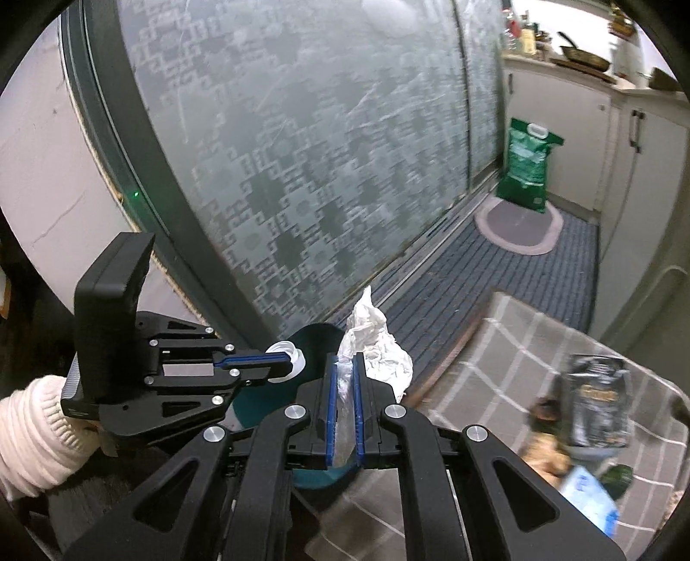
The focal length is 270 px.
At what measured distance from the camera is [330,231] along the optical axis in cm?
52.5

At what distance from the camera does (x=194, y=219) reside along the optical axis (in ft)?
1.050

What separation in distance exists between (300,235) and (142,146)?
317mm

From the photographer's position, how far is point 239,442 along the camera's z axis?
0.226ft

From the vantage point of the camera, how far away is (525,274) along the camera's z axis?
0.762 metres

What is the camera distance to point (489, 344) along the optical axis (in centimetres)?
16.8

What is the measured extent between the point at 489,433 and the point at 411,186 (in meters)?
0.680

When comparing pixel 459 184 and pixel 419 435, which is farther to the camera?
pixel 459 184

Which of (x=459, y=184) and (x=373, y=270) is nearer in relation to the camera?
(x=373, y=270)

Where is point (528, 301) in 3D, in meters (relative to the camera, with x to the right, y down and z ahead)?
(0.580, 0.034, 0.689)

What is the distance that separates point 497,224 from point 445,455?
1133 mm

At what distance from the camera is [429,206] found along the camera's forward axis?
0.760 meters

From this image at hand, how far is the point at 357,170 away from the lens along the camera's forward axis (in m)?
0.496

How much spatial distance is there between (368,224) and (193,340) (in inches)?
19.26

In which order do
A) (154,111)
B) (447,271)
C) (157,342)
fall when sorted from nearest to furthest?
(157,342) → (154,111) → (447,271)

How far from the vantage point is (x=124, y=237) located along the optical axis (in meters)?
0.112

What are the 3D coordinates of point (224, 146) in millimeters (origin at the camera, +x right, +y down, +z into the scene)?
(-168, -203, 303)

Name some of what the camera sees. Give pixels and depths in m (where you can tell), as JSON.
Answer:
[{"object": "black snack bag", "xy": [597, 406]}, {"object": "blue tissue pack", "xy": [591, 505]}, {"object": "frosted sliding door", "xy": [324, 151], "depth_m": 0.421}, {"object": "grey checked cloth", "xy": [518, 345], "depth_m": 0.168}, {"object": "cup", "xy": [293, 360], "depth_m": 0.209}, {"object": "bin", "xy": [315, 341], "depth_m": 0.466}]
